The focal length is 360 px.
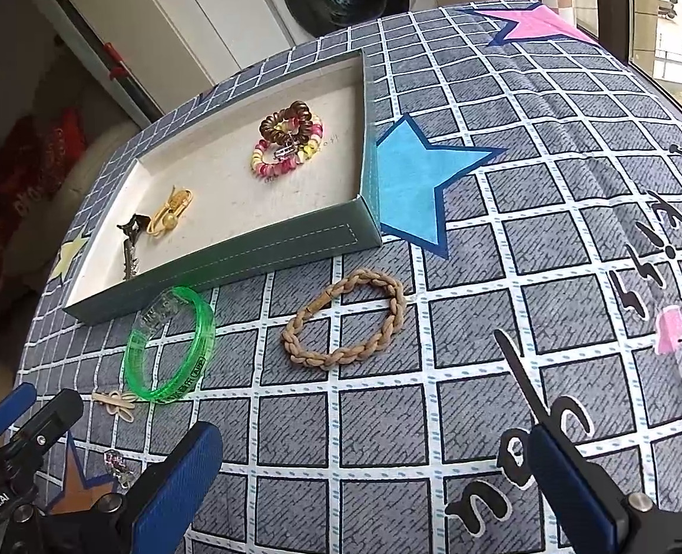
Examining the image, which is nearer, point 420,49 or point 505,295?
point 505,295

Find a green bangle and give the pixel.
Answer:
[172, 344]

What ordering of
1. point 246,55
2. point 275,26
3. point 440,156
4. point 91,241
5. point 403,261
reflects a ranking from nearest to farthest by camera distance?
point 403,261 → point 440,156 → point 91,241 → point 275,26 → point 246,55

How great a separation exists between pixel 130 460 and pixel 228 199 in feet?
0.659

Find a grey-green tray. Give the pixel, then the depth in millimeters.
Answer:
(242, 262), 202 millimeters

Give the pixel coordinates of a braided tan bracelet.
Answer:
(346, 327)

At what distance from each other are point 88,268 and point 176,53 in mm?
1070

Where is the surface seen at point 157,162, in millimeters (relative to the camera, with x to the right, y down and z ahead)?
(-219, -141, 379)

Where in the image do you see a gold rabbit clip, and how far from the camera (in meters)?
(116, 403), 0.210 meters

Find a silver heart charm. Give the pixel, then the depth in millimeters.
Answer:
(119, 465), 177 millimeters

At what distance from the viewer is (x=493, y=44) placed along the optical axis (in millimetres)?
281

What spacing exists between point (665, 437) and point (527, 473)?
61 mm

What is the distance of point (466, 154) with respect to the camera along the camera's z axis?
0.205 m

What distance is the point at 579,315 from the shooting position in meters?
0.129

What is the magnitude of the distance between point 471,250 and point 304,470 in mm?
128

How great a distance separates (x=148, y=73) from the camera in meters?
0.986

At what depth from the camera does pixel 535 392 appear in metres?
0.121

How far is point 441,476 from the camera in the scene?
0.118 m

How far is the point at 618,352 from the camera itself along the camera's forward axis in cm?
11.3

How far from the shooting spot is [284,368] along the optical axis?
0.172m

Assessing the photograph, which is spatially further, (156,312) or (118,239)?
(118,239)

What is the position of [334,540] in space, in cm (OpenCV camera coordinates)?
(-0.5, 10.5, 11.8)
